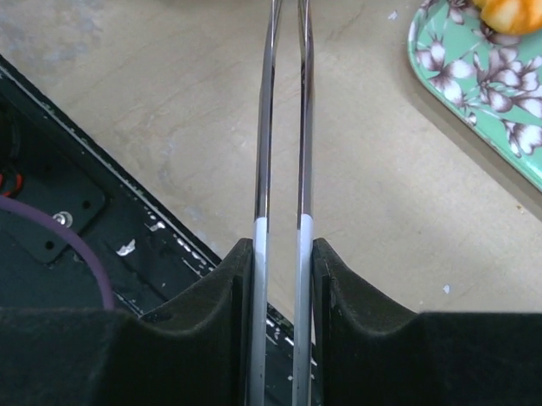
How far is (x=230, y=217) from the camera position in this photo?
28.4cm

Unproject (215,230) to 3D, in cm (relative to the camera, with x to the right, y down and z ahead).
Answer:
(-4.1, 2.1, 28.4)

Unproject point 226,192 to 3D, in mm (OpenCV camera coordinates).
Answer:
(-34, -8, 285)

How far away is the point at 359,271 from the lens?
10.87 inches

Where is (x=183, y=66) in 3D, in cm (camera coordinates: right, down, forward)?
(-6.7, -10.5, 29.0)

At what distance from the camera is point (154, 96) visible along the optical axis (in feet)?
0.954

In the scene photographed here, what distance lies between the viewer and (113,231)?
11.20 inches

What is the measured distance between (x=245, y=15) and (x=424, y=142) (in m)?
0.169

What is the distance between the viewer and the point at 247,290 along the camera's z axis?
11.3 centimetres

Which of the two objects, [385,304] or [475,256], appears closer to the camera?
[385,304]

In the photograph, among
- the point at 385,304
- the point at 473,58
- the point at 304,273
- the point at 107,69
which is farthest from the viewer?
the point at 107,69

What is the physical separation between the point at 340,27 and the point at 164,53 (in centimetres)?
13.6

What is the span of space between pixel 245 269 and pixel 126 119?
22.4cm

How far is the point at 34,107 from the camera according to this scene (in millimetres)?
293

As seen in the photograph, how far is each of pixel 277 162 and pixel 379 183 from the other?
0.079 m

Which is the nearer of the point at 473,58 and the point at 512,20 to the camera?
the point at 512,20

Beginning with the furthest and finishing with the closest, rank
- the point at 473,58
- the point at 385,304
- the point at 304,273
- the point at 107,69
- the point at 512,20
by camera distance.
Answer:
1. the point at 107,69
2. the point at 473,58
3. the point at 512,20
4. the point at 304,273
5. the point at 385,304

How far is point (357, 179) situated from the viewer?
279mm

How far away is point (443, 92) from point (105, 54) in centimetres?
26.0

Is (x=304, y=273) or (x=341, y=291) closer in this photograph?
(x=341, y=291)

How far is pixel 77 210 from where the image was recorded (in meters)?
0.278

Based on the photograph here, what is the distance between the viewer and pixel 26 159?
11.05 inches
